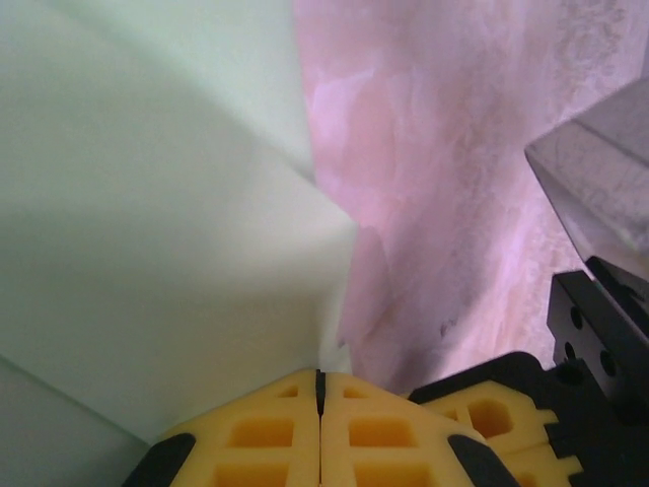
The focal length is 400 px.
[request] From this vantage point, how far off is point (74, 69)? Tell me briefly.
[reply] It's about 4.9 cm away.
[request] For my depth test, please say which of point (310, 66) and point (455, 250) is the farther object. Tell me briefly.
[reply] Point (455, 250) is further.
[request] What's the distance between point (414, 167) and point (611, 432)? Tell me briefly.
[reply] Around 7.8 cm, point to point.
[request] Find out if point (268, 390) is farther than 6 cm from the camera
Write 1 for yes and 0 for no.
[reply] 1
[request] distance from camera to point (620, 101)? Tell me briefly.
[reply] Looks like 6.8 cm.
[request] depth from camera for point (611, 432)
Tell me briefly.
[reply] Estimated at 8.7 cm.
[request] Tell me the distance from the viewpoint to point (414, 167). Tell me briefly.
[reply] Close to 11.3 cm.
